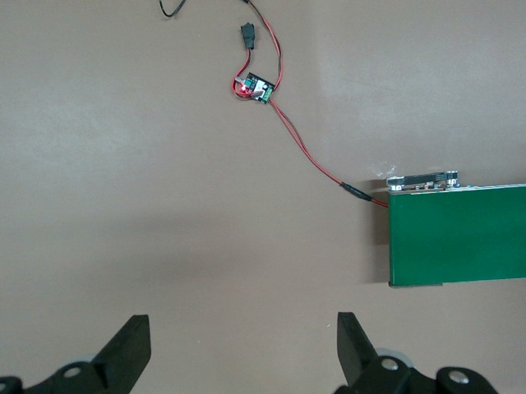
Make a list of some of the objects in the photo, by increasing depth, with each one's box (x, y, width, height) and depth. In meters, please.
green box: [389, 185, 137, 101], 0.490 m
black wire connector: [241, 23, 15, 26], 0.511 m
small green circuit board: [242, 73, 33, 31], 0.529 m
black wire connector: [340, 182, 32, 19], 0.555 m

